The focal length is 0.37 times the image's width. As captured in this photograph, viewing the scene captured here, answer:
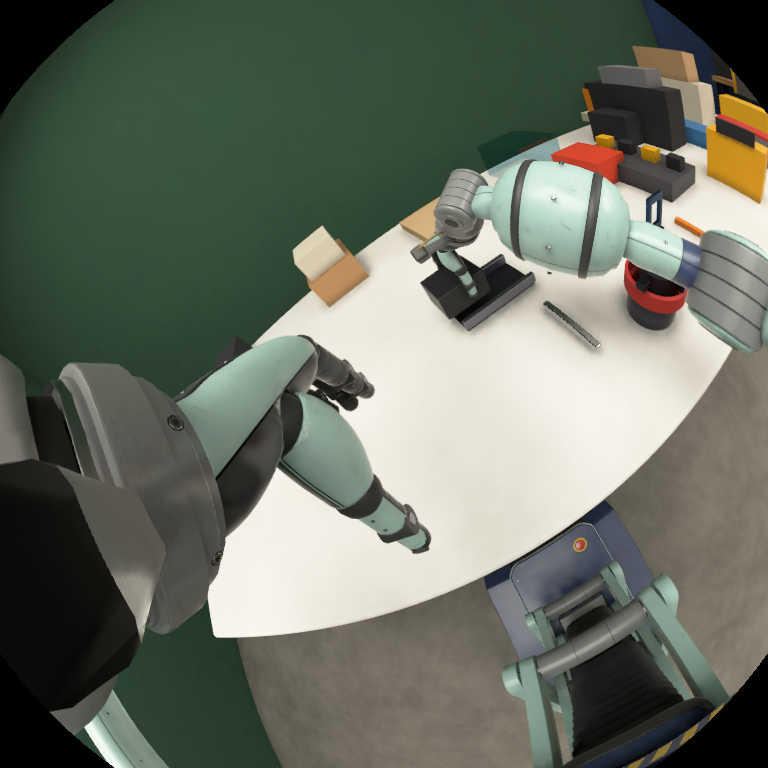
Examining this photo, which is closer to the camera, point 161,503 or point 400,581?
point 161,503

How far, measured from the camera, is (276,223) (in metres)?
1.094

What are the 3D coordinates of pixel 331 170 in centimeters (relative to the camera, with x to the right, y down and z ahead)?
(-23.6, -95.8, 100.2)

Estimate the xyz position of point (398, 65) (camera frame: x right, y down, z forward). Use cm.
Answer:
(6.5, -143.1, 68.0)

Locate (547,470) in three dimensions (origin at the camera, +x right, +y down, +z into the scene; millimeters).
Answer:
(227, 120, 334)

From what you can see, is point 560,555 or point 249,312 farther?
point 249,312

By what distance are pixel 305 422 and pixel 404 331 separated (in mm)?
557

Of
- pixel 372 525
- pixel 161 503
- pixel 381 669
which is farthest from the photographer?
pixel 381 669

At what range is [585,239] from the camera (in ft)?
0.573

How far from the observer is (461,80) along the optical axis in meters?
0.769

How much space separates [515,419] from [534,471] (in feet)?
0.285

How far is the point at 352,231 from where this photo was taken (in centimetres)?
124.6

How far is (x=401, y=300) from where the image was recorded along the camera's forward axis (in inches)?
27.01

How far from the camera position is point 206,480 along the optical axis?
0.049 metres

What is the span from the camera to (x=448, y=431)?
0.450 metres

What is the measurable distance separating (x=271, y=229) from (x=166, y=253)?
0.539m

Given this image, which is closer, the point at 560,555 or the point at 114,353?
the point at 560,555

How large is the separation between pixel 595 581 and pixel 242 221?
175.9 cm

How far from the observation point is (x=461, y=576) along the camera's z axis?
32.0 cm

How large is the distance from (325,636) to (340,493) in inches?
63.01

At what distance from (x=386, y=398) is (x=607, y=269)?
439mm

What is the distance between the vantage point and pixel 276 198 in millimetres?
1012

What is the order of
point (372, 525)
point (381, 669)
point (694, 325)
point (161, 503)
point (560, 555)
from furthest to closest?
point (381, 669) → point (560, 555) → point (694, 325) → point (372, 525) → point (161, 503)
